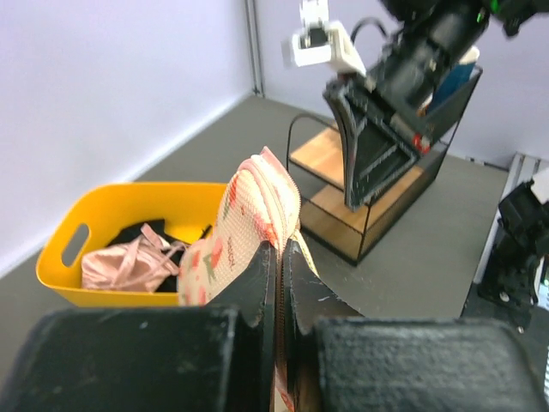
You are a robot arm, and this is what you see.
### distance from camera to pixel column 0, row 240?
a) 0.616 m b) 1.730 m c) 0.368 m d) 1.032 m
a)

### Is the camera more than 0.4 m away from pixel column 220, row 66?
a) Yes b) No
a)

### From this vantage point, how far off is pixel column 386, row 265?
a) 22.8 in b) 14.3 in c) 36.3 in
a)

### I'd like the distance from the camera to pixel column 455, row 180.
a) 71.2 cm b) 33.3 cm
a)

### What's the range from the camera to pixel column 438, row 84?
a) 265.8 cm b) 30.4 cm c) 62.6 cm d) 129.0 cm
b)

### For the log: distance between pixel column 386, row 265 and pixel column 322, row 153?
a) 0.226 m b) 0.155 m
a)

